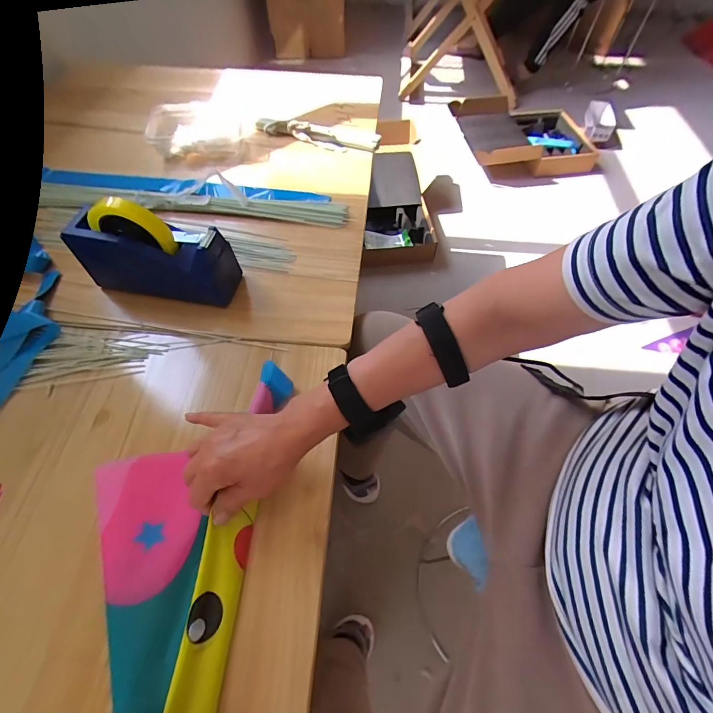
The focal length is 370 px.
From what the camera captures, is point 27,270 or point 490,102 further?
point 490,102

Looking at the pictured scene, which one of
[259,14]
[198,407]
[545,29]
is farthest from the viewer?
[259,14]

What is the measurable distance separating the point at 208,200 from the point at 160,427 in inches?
15.23

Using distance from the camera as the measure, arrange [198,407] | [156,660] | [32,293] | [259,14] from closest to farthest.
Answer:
1. [156,660]
2. [198,407]
3. [32,293]
4. [259,14]

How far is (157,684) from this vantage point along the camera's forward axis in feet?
1.04

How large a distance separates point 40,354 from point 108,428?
0.493ft

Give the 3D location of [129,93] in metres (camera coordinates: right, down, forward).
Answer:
(-0.513, -0.593, 0.836)

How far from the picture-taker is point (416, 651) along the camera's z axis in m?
0.74

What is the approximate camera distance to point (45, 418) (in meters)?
0.45

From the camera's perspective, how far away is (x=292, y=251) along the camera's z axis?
1.967 ft

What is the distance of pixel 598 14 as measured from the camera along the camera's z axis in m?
1.53

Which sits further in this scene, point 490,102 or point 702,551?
point 490,102

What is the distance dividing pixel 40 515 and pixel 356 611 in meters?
0.62

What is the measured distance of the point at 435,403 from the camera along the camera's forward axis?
448 mm

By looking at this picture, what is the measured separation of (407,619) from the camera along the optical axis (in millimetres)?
776

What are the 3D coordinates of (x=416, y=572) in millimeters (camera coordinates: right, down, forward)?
(133, 480, 823)

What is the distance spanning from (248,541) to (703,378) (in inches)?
15.33

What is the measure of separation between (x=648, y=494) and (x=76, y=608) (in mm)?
529

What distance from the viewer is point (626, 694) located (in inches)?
10.41

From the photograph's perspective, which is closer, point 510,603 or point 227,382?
point 510,603

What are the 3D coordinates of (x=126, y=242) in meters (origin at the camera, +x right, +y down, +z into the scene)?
(-0.293, -0.145, 0.471)

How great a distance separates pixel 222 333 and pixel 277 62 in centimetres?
253.7

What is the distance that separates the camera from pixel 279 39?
2.03 meters
